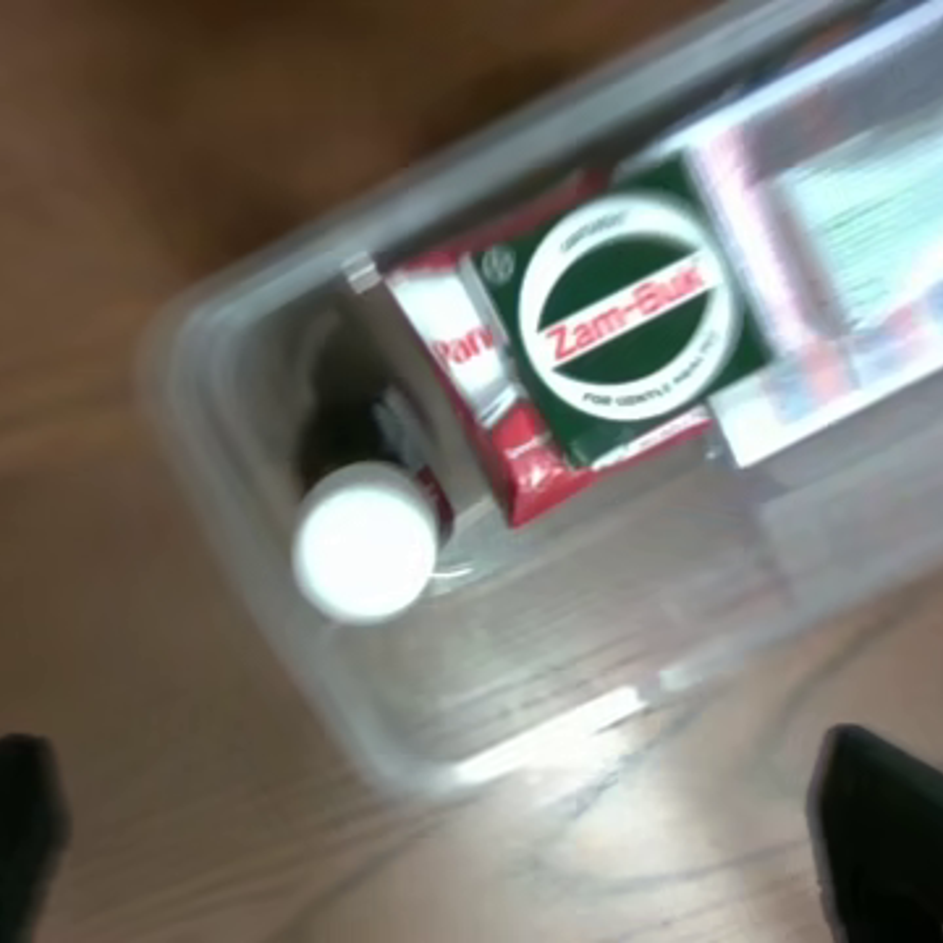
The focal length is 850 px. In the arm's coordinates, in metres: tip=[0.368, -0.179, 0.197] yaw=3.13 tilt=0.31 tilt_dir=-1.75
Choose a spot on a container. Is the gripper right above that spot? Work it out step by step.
Container: pixel (585, 611)
Where the gripper would land: (387, 574)
Gap right in the picture ≈ 0.075 m
Gap up in the picture ≈ -0.046 m
Picture right, in the arm's axes = (cos(yaw), sin(yaw)) = (cos(3.13), sin(3.13)) = (-1.000, 0.012)
Picture up, in the arm's axes = (-sin(yaw), cos(yaw)) = (-0.012, -1.000)
Move = gap right × picture right + gap up × picture up = 0.075 × (-1.000, 0.012) + (-0.046) × (-0.012, -1.000) = (-0.074, 0.047) m
Goal = tip + move = (0.368, -0.179) + (-0.074, 0.047) = (0.294, -0.132) m
Distance to move = √((-0.074)² + 0.047²) = 0.088 m
Lined up (within 0.02 m)? 0.088 ≥ 0.02, so no
